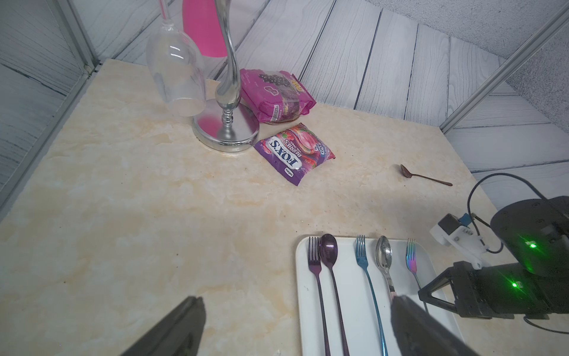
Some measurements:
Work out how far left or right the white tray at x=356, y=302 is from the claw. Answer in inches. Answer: right 4.5in
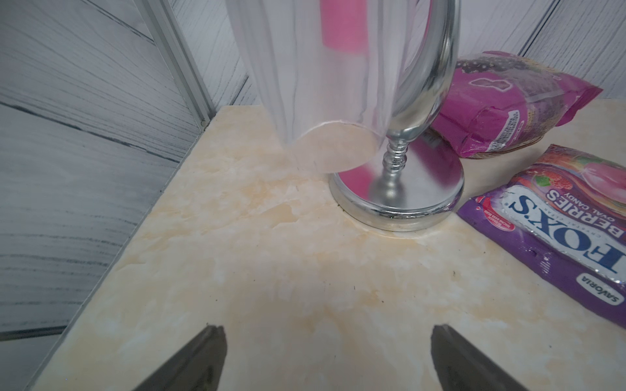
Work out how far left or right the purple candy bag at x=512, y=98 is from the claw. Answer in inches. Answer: right 8.3in
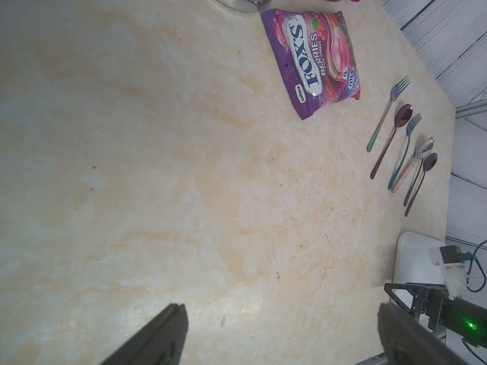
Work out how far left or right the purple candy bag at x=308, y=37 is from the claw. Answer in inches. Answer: right 1.9in
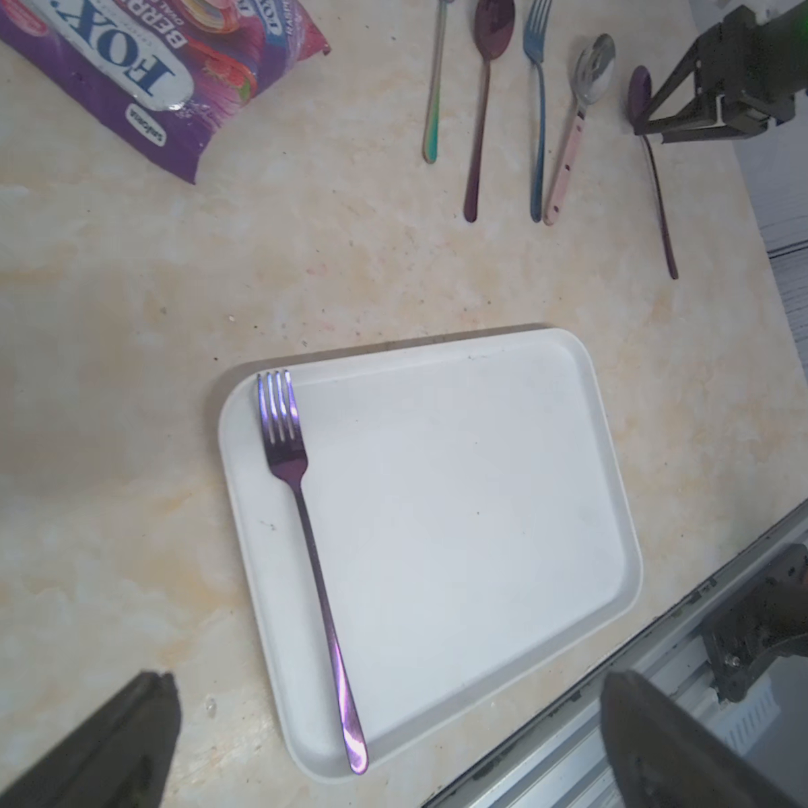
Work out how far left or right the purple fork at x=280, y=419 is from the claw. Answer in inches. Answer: left 2.0in
